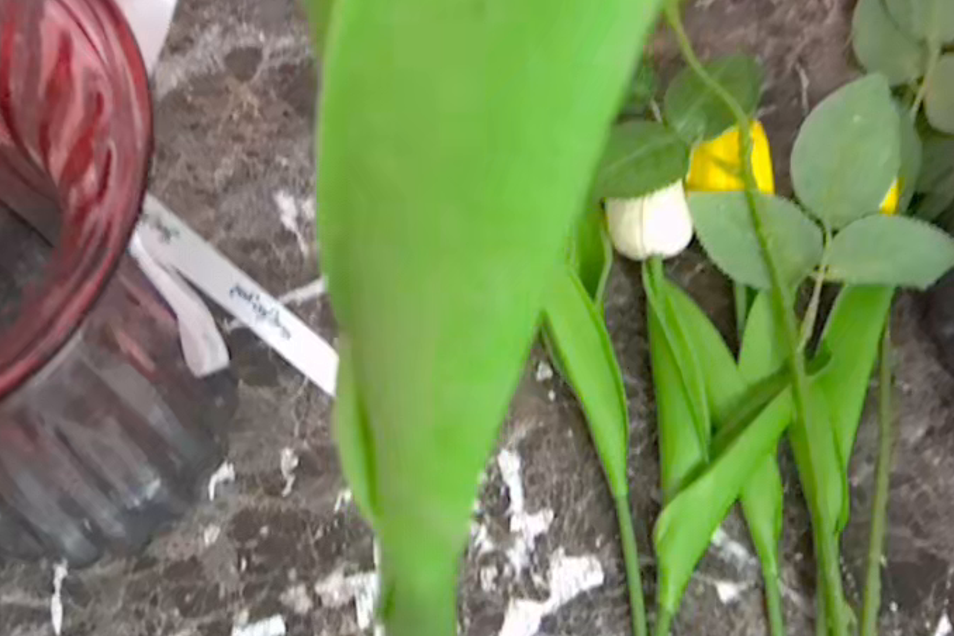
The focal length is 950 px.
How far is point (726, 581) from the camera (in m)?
0.354
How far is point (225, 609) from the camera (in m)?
0.330
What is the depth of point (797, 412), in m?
0.360
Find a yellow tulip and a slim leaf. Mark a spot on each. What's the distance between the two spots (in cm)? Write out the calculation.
Yellow tulip: pixel (716, 159), depth ≈ 38.4 cm
Slim leaf: pixel (849, 141), depth ≈ 37.8 cm
Offset in the image plane ≈ 5.2 cm
Depth offset = 38.4 - 37.8 = 0.6 cm
Total distance = √(offset in the image plane² + depth offset²) = √(5.2² + 0.6²) = 5.2 cm
